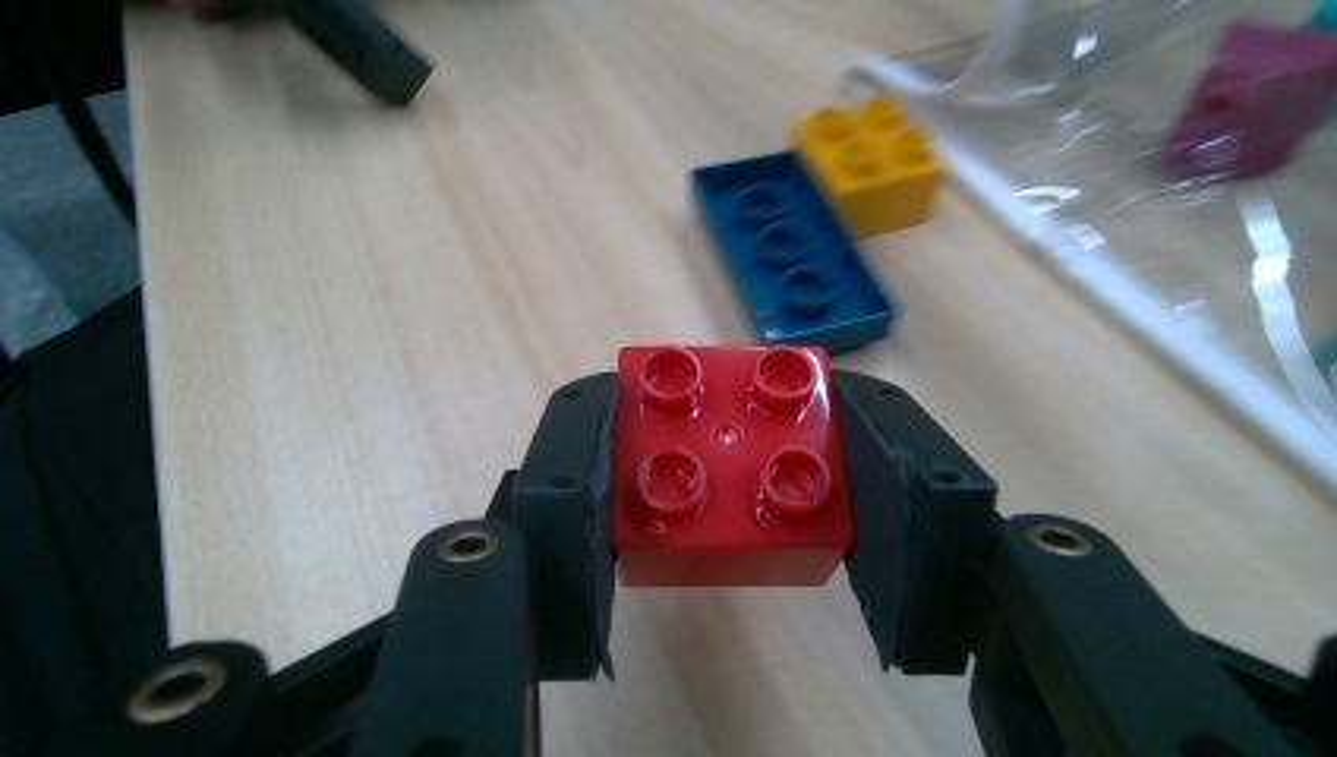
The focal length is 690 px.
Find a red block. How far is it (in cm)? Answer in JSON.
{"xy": [729, 490], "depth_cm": 9.1}
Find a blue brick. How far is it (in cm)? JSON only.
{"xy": [805, 282], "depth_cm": 16.9}
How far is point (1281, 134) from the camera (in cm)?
19.0
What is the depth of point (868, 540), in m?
0.083
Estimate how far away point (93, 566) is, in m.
0.206
